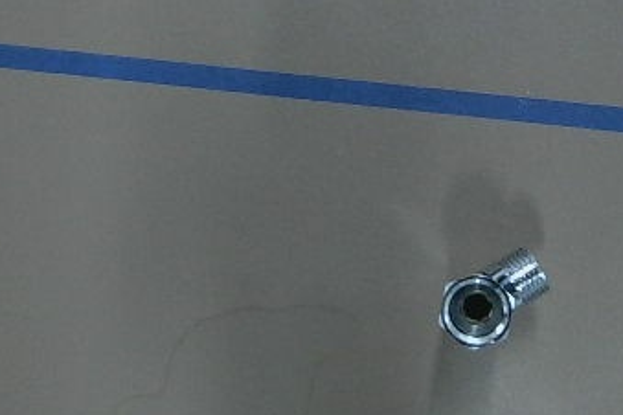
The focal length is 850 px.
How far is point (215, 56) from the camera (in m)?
0.353
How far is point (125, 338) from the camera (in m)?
0.353
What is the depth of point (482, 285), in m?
0.293
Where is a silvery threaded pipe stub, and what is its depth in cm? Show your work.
Pixel: (478, 305)
Edges: (480, 273), (508, 329)
Span in pixels = √((508 - 480)² + (329 - 273)²) = 63 px
True span ≈ 2.1 cm
Depth = focal length × true span / span in pixels = 850 × 2.1 / 63 = 28.3 cm
